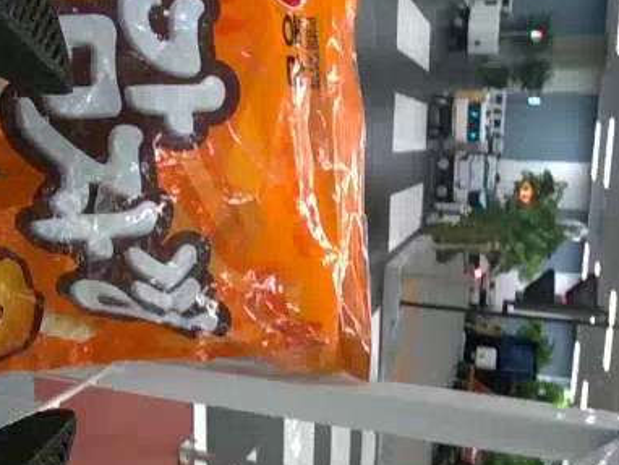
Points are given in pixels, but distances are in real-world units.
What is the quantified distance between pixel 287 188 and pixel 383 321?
18.473 feet

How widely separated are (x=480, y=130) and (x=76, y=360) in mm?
8086

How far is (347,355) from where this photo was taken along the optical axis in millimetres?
242

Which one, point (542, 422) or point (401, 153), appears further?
point (401, 153)

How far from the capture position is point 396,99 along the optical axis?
5770 mm

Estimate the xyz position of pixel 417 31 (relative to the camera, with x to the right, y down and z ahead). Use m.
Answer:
(1.074, -2.005, 6.377)

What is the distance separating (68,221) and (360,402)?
12.1cm

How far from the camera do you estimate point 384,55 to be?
5304mm

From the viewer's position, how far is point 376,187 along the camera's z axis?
17.735 feet

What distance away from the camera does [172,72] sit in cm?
20.1

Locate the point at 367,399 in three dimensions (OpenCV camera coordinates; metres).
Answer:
(0.021, 0.062, 0.236)

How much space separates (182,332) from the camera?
0.228m

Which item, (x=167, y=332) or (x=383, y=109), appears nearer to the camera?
(x=167, y=332)

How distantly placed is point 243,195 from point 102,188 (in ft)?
0.143

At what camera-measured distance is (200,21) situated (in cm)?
20.3

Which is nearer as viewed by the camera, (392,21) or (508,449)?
(508,449)

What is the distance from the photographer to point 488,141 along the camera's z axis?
7.961 m

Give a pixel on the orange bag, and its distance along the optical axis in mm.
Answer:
(271,187), 213 mm
